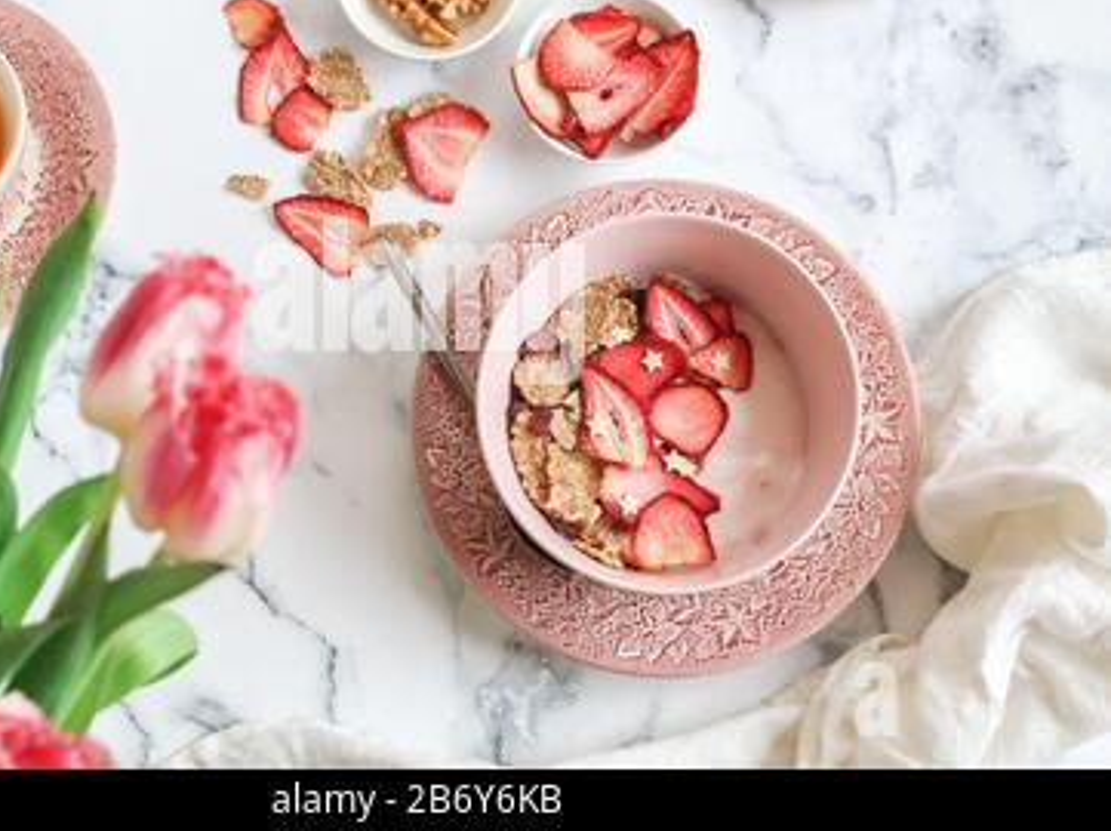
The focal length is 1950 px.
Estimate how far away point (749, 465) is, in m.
1.03
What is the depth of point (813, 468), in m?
1.03
